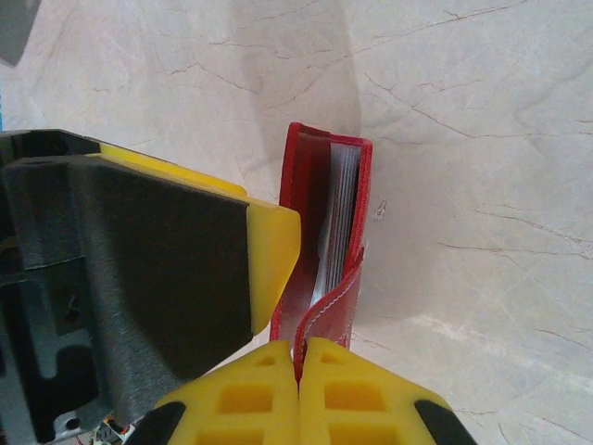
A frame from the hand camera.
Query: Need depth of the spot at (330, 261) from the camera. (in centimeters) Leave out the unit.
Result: 18.0
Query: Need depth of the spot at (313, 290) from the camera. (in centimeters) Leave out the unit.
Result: 18.3
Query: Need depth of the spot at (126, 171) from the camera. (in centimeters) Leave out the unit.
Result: 6.9
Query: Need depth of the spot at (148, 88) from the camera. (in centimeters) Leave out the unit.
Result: 28.1
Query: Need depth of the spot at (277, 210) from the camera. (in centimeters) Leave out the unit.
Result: 9.6
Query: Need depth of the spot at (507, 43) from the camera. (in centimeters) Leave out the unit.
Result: 14.5
